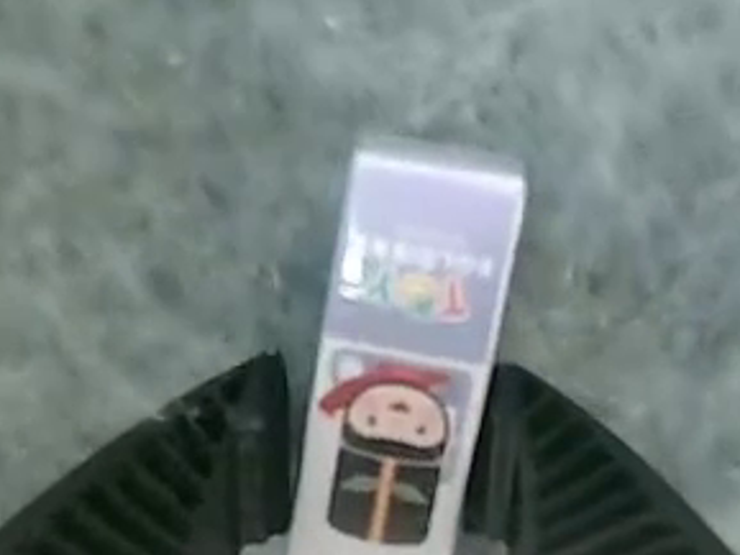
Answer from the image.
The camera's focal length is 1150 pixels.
Tell me the distance between the camera and the eraser at <408, 369>. Measure in cm. Answer in JSON.
Answer:
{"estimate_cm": 10.9}
Are the camera and point <590, 433> separated by more than 7 cm? Answer in JSON.
Answer:
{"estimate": true}
Distance of point <416, 402> relative to the eraser at <408, 369>? Measure in cm. Answer in JSON.
Answer:
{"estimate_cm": 0.3}
Roughly how far is point <270, 26> from point <19, 249> in the actual scene? Measure in cm. Answer in JSON.
Answer:
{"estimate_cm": 3.5}
In this picture, how far from the camera is point <505, 446>? Measure in cm. Answer in JSON.
Answer:
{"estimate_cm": 11.2}
Please give distance of point <505, 446> from point <311, 343>. Measure in cm. Answer in JSON.
Answer:
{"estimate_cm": 2.3}
What's the range from the camera to point <367, 540>? Measure in cm. Answer in JSON.
Answer:
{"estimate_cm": 11.3}
Estimate depth: point <19, 249>. Measure in cm. Answer in JSON.
Answer:
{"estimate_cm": 12.1}
